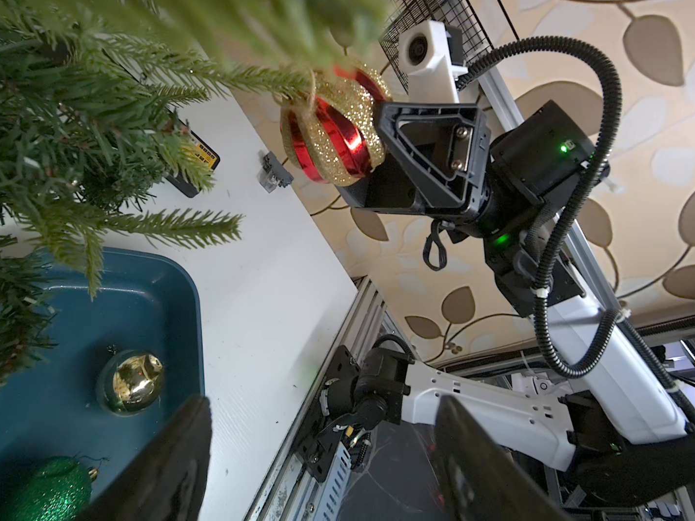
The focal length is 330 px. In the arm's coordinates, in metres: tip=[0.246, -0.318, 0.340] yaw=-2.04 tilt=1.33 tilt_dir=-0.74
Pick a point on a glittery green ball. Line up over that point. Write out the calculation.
Glittery green ball: pixel (53, 493)
Where the gripper would land: (44, 490)
Error right in the image ≈ 0.006 m
Error up in the image ≈ -0.001 m
Image right, in the arm's axes = (cos(yaw), sin(yaw)) = (cos(-2.04), sin(-2.04)) = (-0.452, -0.892)
Image up, in the arm's axes = (-sin(yaw), cos(yaw)) = (0.892, -0.452)
Move = error right × image right + error up × image up = 0.006 × (-0.452, -0.892) + (-0.001) × (0.892, -0.452) = (-0.004, -0.005) m
Goal = tip + move = (0.246, -0.318) + (-0.004, -0.005) = (0.242, -0.323) m
Length of the move = √((-0.004)² + (-0.005)²) = 0.006 m
Lined up already (within 0.02 m)? 0.006 < 0.02, so yes
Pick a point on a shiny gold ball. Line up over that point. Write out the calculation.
Shiny gold ball: pixel (128, 388)
Where the gripper would land: (44, 490)
Error right in the image ≈ 0.032 m
Error up in the image ≈ 0.074 m
Image right, in the arm's axes = (cos(yaw), sin(yaw)) = (cos(-2.04), sin(-2.04)) = (-0.452, -0.892)
Image up, in the arm's axes = (-sin(yaw), cos(yaw)) = (0.892, -0.452)
Move = error right × image right + error up × image up = 0.032 × (-0.452, -0.892) + 0.074 × (0.892, -0.452) = (0.052, -0.062) m
Goal = tip + move = (0.246, -0.318) + (0.052, -0.062) = (0.298, -0.380) m
Length of the move = √(0.052² + (-0.062)²) = 0.081 m
Lined up already (within 0.02 m)? 0.081 ≥ 0.02, so no
